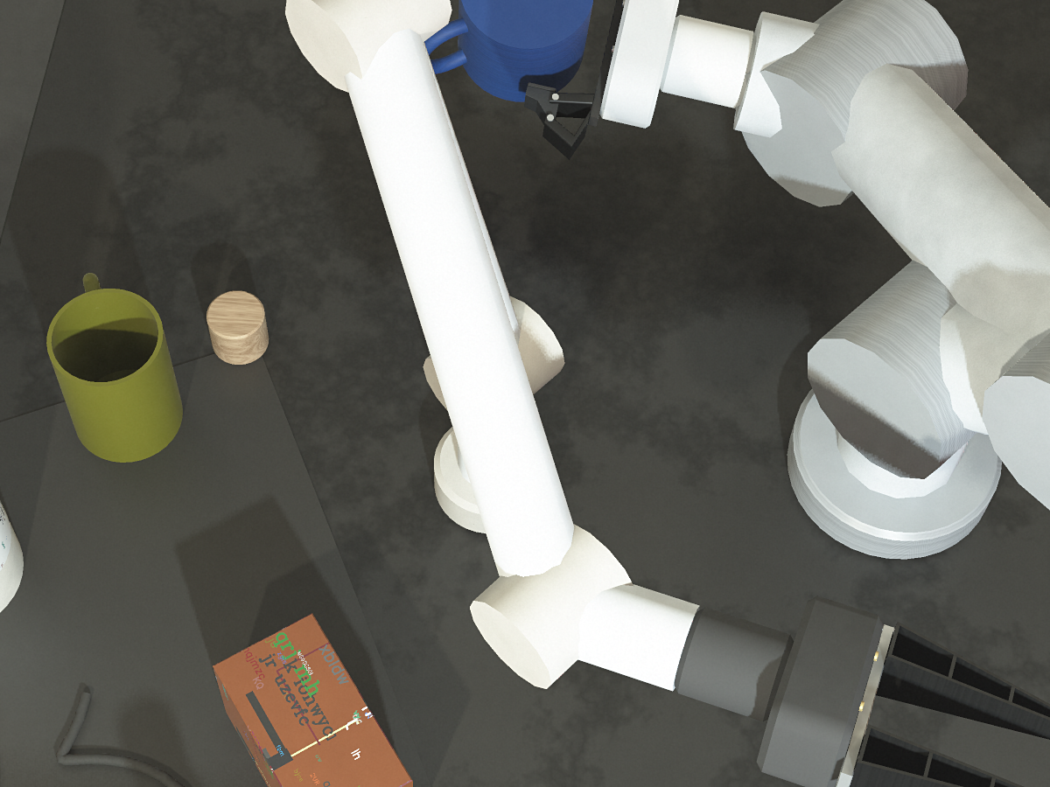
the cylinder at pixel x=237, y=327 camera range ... 4 ft.
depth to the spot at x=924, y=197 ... 4 ft.
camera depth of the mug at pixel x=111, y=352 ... 4 ft.
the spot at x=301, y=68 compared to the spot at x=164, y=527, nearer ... The spot at x=164, y=527.
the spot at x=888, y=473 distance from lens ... 4 ft.
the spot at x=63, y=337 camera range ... 4 ft.
